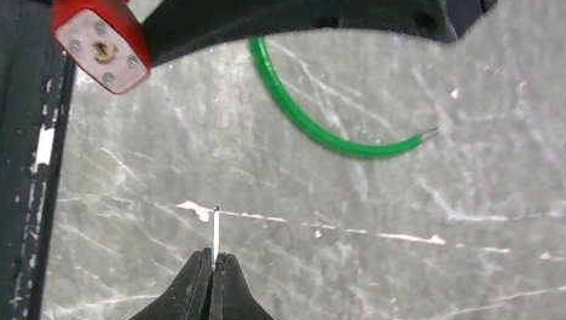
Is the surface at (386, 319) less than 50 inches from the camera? Yes
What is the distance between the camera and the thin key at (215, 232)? 18.8 inches
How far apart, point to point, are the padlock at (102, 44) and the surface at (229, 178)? 13.0 inches
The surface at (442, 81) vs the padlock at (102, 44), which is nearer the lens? The padlock at (102, 44)
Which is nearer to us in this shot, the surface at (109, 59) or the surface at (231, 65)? The surface at (109, 59)
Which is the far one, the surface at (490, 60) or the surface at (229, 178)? The surface at (490, 60)
